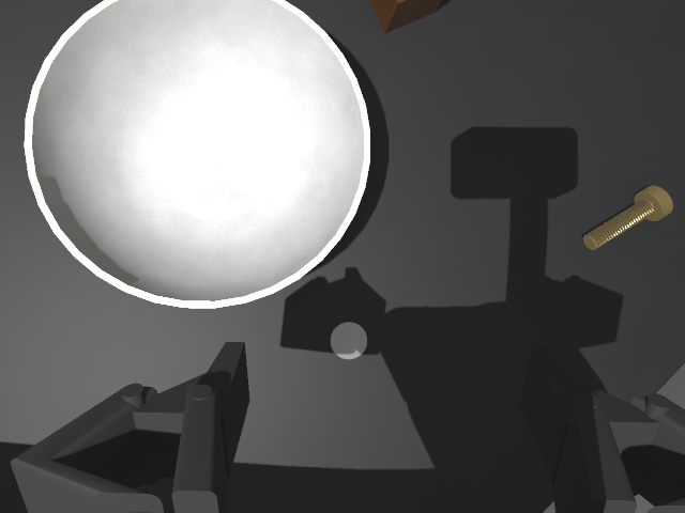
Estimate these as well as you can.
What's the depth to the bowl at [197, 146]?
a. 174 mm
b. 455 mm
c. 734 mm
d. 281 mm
d
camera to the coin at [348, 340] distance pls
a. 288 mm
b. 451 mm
a
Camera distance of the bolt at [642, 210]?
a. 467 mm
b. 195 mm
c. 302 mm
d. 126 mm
c
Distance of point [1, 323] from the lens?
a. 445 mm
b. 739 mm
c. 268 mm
c
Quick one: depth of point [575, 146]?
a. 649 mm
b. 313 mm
b
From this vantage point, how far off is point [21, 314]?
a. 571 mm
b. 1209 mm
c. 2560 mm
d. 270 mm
d
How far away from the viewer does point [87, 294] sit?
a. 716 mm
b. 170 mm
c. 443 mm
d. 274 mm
d
